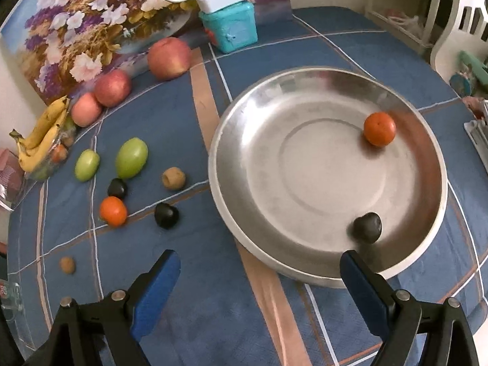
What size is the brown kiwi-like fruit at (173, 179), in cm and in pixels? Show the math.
Physical size ≈ 2.5 cm
Endpoints: (171, 167), (176, 191)
Apparent size = √((176 − 171)² + (191 − 167)²) = 25 px
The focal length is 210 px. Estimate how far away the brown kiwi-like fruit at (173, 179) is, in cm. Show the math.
Distance from the camera = focal length × physical size / apparent size = 210 × 2.5 / 25 = 21.0 cm
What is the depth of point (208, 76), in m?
0.269
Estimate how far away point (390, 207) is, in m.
0.173
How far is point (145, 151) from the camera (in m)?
0.224
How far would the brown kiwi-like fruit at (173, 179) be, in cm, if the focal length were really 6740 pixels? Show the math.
Distance from the camera = focal length × physical size / apparent size = 6740 × 2.5 / 25 = 674.0 cm
